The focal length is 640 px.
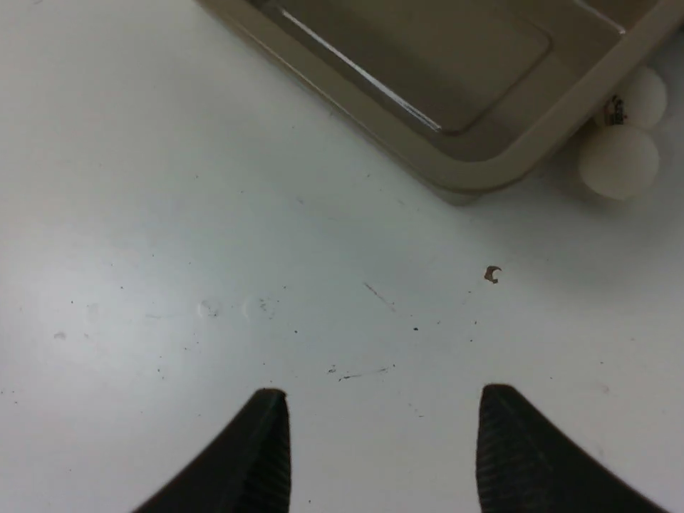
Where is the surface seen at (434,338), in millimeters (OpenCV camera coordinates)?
(49, 43, 337)

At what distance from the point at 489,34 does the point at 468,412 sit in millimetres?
238

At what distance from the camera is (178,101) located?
0.41 meters

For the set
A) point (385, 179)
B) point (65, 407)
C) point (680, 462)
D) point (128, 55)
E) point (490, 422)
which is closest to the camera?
point (490, 422)

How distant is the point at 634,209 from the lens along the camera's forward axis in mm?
356

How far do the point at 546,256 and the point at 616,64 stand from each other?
0.11 meters

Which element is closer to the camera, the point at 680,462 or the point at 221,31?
the point at 680,462

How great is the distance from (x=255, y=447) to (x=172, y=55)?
385 mm

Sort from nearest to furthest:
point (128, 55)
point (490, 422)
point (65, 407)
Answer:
point (490, 422)
point (65, 407)
point (128, 55)

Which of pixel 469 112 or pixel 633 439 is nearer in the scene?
pixel 633 439

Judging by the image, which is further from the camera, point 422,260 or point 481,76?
point 481,76

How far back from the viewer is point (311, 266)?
36.1 cm

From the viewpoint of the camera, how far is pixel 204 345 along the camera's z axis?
349mm

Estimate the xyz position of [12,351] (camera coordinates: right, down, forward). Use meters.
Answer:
(-0.179, 0.052, 0.359)

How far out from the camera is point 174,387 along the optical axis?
1.120 feet

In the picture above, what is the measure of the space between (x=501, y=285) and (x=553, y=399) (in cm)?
6.5

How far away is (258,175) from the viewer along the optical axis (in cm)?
38.7

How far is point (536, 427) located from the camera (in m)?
0.10

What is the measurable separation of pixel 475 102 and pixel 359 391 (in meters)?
0.19

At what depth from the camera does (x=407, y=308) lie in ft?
1.13

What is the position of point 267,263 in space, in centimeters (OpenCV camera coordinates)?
(-4.2, 0.4, 36.4)

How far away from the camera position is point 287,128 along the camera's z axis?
399 millimetres

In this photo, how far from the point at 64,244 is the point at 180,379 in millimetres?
111
